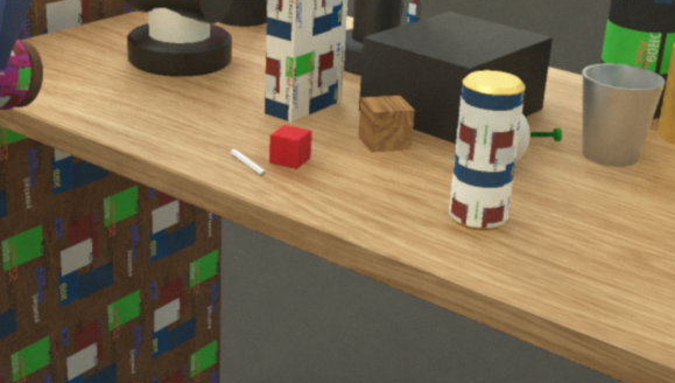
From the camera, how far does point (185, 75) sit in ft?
4.22

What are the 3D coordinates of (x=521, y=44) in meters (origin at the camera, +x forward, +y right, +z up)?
(1.180, 0.203, 0.161)

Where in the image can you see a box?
[444, 60]

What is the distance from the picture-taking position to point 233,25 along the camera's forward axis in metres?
1.49

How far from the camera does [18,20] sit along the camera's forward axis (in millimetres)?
943

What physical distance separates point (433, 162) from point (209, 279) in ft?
2.98

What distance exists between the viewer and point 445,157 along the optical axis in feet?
3.62

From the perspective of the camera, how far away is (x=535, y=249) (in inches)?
36.56

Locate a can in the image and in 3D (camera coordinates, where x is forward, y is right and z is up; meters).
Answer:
(486,150), at (0.919, 0.128, 0.036)

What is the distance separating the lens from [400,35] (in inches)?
46.79

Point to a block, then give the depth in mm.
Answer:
[290, 146], 1048 mm

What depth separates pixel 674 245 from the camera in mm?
949

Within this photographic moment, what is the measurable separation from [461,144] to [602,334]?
214mm

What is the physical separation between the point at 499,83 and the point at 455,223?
5.37 inches

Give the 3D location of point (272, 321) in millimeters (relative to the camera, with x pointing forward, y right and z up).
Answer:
(2318, -141, -281)

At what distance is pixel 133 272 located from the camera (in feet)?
5.72

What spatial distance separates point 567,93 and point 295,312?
3.873ft
